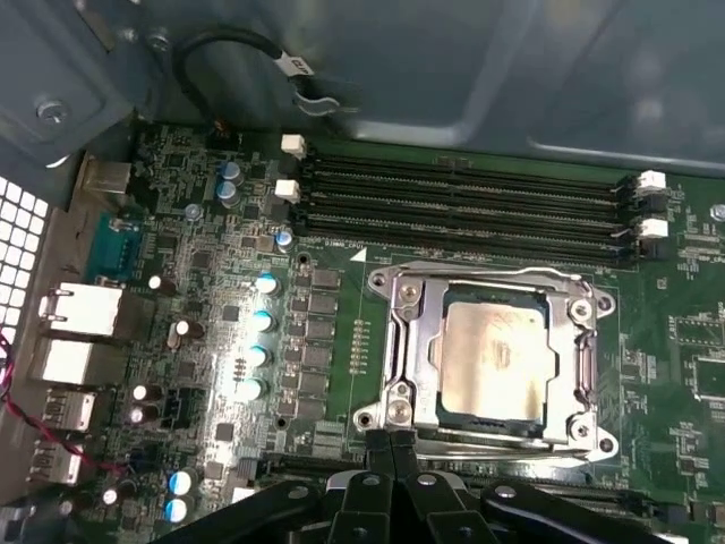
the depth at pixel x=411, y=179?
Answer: 19.5 cm
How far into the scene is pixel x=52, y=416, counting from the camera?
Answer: 15.7 cm
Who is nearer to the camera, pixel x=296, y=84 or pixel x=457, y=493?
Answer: pixel x=457, y=493
